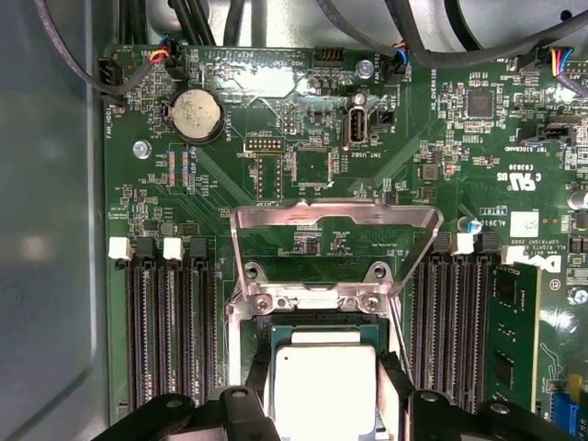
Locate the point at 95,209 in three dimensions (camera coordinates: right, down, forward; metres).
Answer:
(-0.082, -0.007, 0.150)

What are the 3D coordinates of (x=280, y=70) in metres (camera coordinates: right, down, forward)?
(-0.005, -0.067, 0.155)

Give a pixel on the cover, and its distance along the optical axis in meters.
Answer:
[334, 218], 0.159 meters

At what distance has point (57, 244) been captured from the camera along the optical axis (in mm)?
125

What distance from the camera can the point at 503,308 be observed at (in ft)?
0.489

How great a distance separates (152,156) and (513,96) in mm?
160

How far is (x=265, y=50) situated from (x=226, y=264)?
93 millimetres

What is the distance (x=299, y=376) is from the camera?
0.471 feet

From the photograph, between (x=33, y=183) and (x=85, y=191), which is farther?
(x=85, y=191)

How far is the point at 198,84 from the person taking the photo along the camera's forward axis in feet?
0.504

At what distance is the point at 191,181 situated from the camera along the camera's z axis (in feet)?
0.510

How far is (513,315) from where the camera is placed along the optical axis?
14.3cm

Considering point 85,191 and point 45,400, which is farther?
point 85,191

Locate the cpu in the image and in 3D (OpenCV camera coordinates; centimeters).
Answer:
(325, 392), at (1.3, 6.5, 14.3)

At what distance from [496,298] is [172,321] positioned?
138 millimetres

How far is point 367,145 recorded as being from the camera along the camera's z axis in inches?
6.22

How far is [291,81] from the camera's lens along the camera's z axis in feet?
0.509

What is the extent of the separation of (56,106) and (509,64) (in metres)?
0.183
